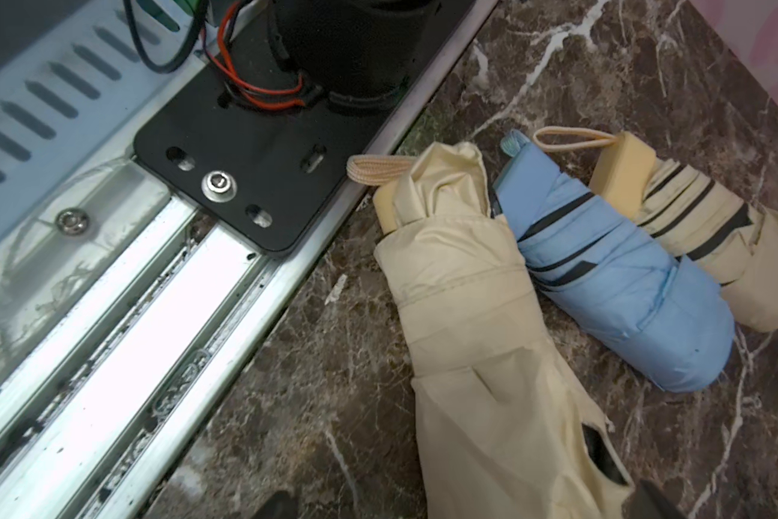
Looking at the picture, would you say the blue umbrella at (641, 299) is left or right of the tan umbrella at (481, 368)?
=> right
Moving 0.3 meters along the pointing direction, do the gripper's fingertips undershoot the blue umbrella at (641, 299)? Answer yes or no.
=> no
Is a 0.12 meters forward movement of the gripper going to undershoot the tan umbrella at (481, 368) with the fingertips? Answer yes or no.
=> no
